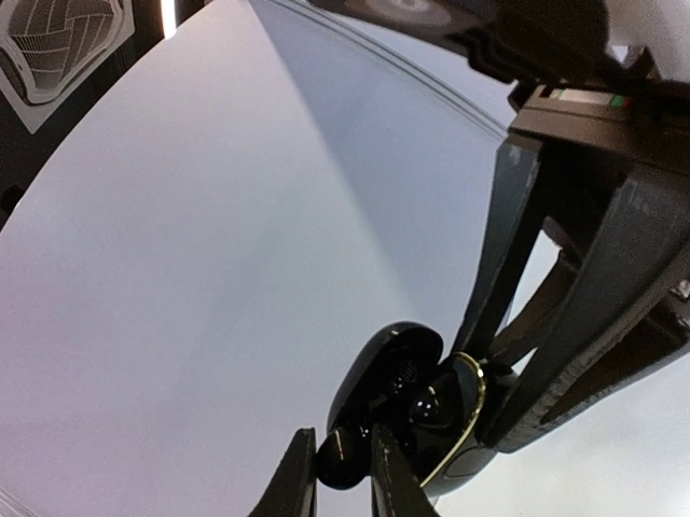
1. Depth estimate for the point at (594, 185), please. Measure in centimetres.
approx. 8.6 cm
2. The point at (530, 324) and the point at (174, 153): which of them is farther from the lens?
the point at (174, 153)
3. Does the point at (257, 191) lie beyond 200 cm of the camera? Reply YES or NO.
NO
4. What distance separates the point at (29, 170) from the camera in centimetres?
approx. 160.4 cm
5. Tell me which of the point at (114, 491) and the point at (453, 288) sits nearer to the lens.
the point at (114, 491)
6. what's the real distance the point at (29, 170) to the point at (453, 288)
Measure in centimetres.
approx. 234.4 cm
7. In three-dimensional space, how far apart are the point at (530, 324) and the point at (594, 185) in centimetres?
approx. 5.1 cm
